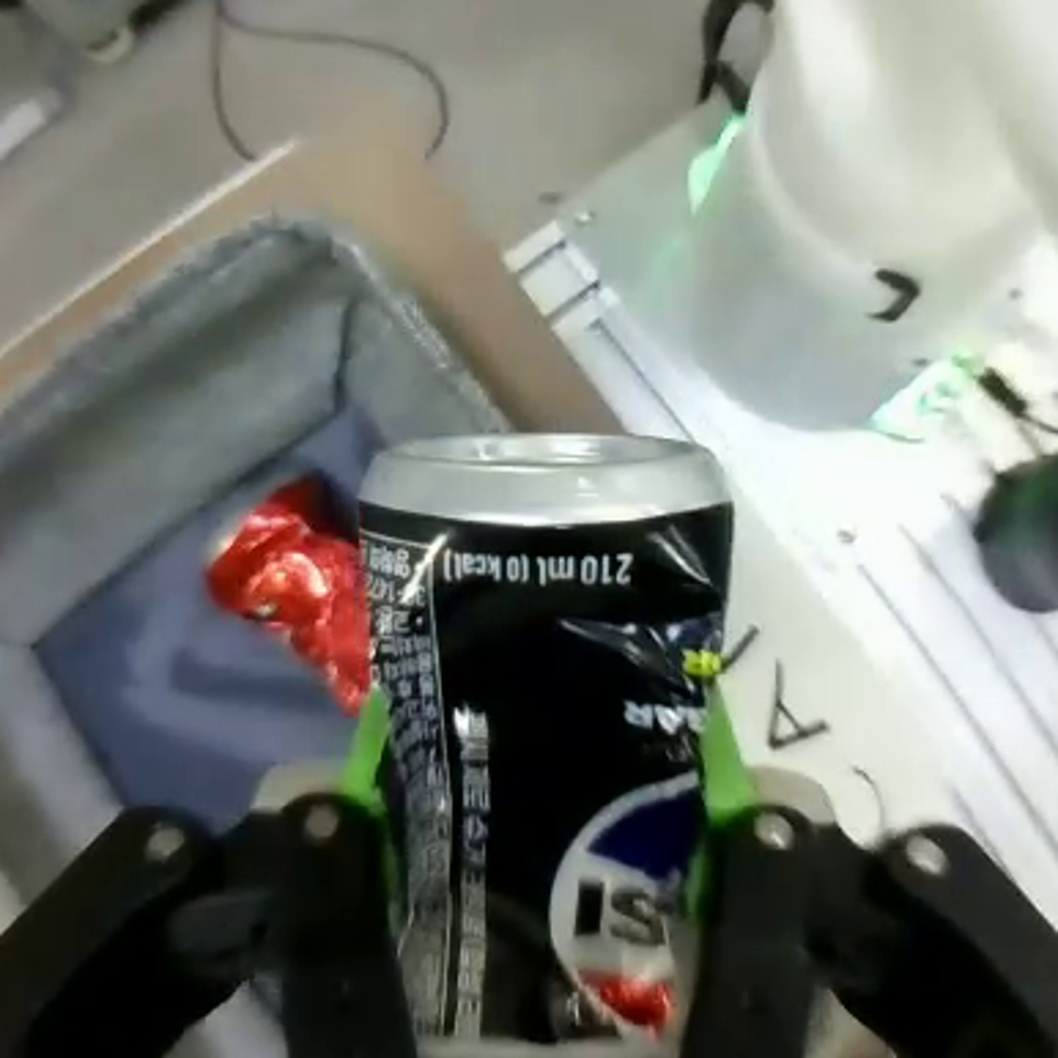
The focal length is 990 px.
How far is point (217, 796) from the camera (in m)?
0.304
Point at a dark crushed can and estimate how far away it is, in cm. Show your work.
Position in the image: (544, 571)
Edges: (390, 738), (697, 738)
Apparent size = 697 - 390 = 307 px
Physical size ≈ 4.2 cm
Depth = focal length × physical size / apparent size = 990 × 4.2 / 307 = 13.5 cm
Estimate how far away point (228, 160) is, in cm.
95.6
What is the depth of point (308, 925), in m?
0.101
